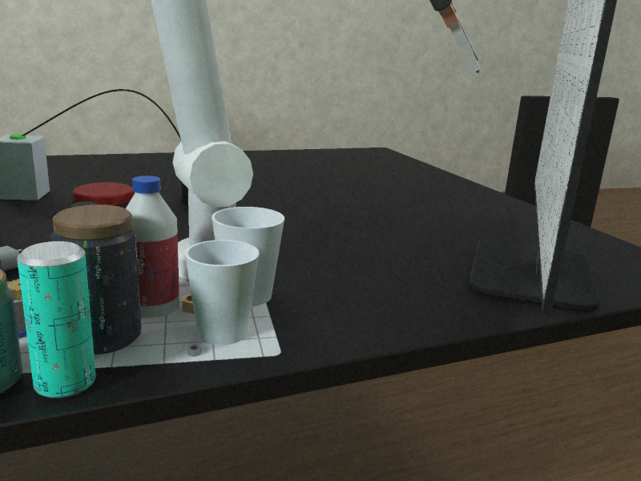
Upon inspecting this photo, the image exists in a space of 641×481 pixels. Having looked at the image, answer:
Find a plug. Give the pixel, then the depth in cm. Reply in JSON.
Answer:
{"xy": [9, 258], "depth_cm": 76.7}

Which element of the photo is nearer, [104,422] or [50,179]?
[104,422]

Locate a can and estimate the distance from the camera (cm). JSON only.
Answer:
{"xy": [58, 318], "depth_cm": 49.1}

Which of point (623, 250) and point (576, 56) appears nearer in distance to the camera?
point (576, 56)

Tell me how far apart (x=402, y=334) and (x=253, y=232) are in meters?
0.21

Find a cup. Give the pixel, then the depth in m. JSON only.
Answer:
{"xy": [222, 289], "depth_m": 0.592}

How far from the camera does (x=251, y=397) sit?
0.57 meters

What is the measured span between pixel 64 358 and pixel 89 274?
8.7 cm

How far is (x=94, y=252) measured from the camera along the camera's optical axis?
0.55 m

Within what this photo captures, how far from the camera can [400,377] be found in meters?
1.83

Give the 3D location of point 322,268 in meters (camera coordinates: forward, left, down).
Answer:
(0.846, -0.003, 0.040)

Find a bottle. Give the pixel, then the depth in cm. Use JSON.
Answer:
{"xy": [155, 248], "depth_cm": 64.7}

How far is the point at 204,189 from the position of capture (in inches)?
28.57

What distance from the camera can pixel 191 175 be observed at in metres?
0.71

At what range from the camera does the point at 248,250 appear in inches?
25.28

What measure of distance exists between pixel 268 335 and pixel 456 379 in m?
1.32

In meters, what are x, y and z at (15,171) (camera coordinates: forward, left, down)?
(1.052, 0.554, -0.124)

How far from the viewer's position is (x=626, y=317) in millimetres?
772

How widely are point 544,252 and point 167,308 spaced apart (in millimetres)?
439

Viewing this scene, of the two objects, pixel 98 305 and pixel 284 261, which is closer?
pixel 98 305

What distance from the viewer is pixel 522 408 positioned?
5.606 ft
